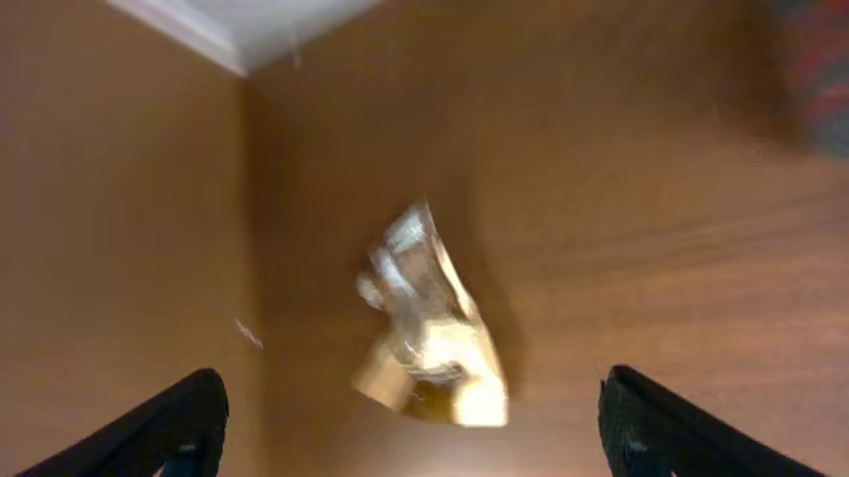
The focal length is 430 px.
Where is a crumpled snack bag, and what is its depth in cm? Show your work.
Position in the image: (431, 337)
Edges: (430, 208), (430, 422)
Apparent size = 422 - 208 = 214 px
Physical size ≈ 23.3 cm
Distance = focal length · physical size / apparent size = 430 · 23.3 / 214 = 46.8 cm
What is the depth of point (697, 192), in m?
0.39
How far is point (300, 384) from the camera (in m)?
0.56
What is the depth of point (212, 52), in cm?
64.3
